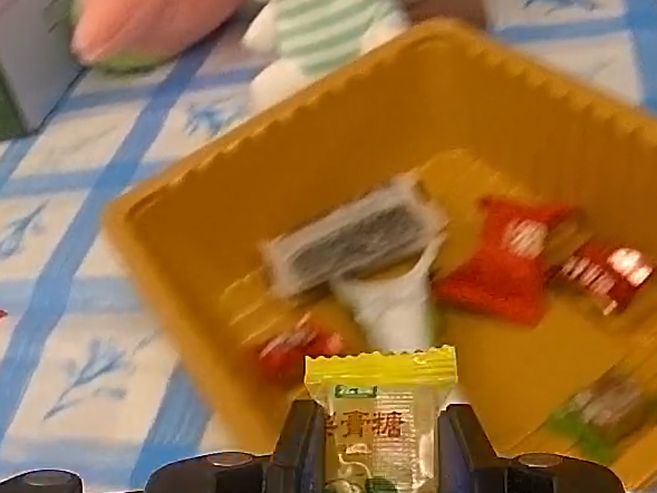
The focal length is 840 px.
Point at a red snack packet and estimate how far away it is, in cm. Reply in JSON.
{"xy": [496, 280], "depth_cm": 36.3}
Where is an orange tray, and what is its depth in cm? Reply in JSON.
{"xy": [441, 104], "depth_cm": 45.0}
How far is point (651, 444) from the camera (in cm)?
23.0
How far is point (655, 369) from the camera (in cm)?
32.3
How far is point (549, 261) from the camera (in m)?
0.378
